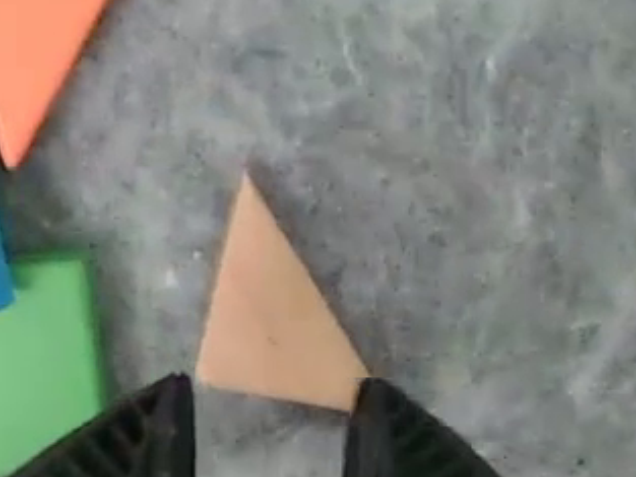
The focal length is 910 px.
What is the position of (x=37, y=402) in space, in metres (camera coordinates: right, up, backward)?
(-0.045, -0.026, -0.144)

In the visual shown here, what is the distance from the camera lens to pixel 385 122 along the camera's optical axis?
5.93 inches

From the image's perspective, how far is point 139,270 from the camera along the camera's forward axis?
151 mm

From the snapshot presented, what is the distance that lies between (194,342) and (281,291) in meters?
0.018

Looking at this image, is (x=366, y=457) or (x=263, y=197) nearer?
(x=366, y=457)

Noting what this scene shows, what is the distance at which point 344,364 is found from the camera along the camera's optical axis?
0.510 feet

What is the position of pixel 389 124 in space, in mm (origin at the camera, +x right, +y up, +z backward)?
(12, 19, -151)

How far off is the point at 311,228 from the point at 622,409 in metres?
0.066

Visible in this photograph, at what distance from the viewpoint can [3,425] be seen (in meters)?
0.145

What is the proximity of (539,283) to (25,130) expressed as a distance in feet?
0.291

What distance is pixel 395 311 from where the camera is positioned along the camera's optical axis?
15.8cm

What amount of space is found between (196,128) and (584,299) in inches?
2.86

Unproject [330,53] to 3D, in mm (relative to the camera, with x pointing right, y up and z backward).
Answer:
(2, 29, -147)

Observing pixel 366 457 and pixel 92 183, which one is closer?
pixel 366 457

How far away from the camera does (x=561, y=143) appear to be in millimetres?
155

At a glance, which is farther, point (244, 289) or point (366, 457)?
point (244, 289)

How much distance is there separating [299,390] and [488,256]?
39 millimetres

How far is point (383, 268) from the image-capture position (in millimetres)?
156

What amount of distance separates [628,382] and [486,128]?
2.09 inches

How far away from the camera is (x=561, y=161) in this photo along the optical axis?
0.156m

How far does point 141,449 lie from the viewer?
110 mm
